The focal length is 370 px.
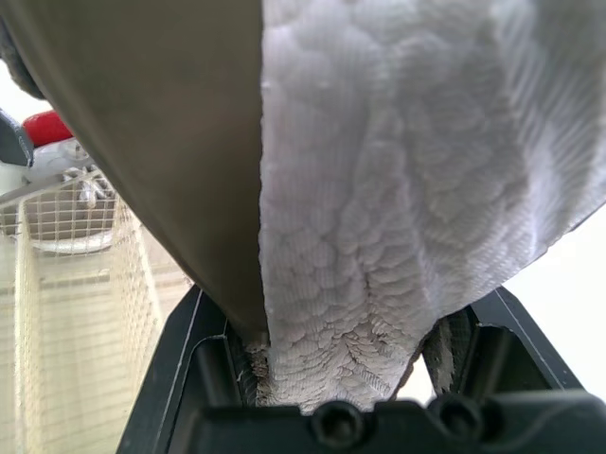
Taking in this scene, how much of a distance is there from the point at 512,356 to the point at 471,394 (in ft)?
0.041

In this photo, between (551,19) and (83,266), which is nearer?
(551,19)

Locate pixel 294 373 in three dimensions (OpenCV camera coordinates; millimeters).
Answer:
(-1, 30, 77)

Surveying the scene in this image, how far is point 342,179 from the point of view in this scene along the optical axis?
2.26 inches

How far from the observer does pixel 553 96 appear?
0.176ft

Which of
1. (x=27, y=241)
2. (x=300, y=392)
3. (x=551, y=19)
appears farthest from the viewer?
(x=27, y=241)

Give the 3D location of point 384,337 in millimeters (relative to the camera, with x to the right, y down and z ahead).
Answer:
(16, 21, 72)

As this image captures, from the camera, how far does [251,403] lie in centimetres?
7.9

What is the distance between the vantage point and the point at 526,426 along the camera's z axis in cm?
5.1

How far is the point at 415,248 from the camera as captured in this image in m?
0.057

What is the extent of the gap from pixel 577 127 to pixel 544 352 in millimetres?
37

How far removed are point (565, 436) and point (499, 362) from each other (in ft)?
0.056

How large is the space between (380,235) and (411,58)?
1.00 inches

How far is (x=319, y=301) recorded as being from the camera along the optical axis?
0.201 ft

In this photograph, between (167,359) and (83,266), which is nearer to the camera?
(167,359)

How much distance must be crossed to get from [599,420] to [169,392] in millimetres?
63

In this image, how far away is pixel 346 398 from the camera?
0.092m

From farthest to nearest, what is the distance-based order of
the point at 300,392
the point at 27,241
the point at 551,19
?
the point at 27,241, the point at 300,392, the point at 551,19

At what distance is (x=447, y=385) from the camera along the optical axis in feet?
0.245

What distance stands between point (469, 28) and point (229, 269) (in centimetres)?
4.9

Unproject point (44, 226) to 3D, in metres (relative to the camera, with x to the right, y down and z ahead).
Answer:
(-0.303, -0.002, 0.434)

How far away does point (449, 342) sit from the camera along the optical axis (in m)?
0.073

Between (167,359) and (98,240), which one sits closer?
(167,359)
